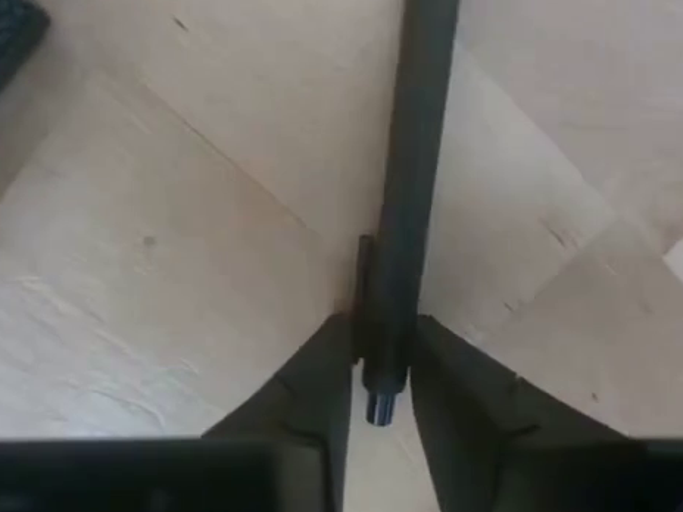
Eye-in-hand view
The dark pen near (408, 186) is at a depth of 8.6 cm.
The camera is separated from the spot at pixel (156, 236) by 8.9 cm.
Measured from the camera, the closer of the spot at pixel (206, 294) and the spot at pixel (467, 390) is the spot at pixel (467, 390).
The z-distance from the camera to the spot at pixel (230, 381) is 9.8 cm.
The vector from the spot at pixel (206, 294) to the dark pen near (408, 186) has a length of 4.3 cm.
The z-distance from the camera to the spot at pixel (561, 49) is 8.2 cm.
